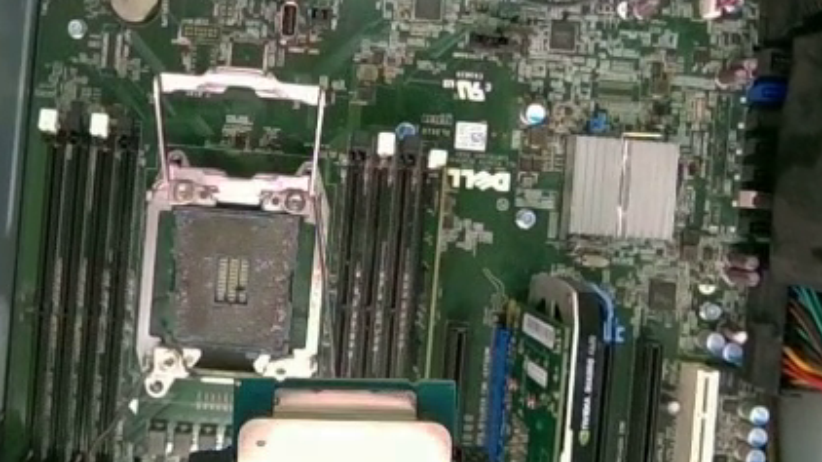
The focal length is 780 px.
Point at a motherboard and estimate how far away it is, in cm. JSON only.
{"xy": [304, 168], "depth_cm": 32.3}
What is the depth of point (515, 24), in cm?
32.7
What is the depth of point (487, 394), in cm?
32.4
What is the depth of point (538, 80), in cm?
32.7
